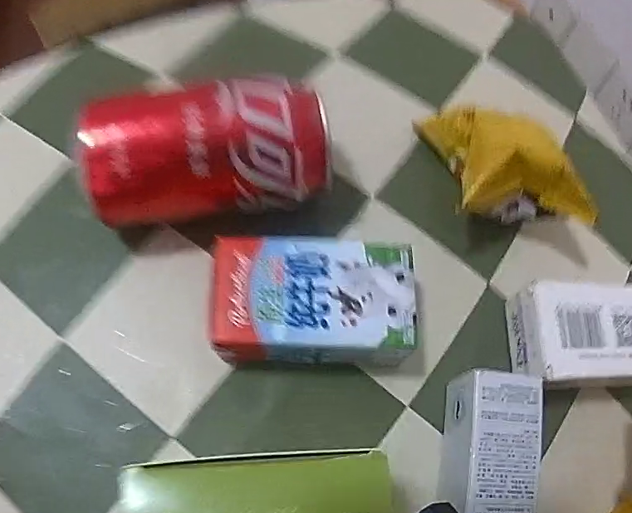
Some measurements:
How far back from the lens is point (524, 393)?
0.204 metres
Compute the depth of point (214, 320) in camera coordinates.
0.206 metres
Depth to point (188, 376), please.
0.226 metres
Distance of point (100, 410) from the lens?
0.214 metres
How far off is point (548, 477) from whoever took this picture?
0.223 metres
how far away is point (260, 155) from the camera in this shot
0.216 metres
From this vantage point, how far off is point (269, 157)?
0.217 metres
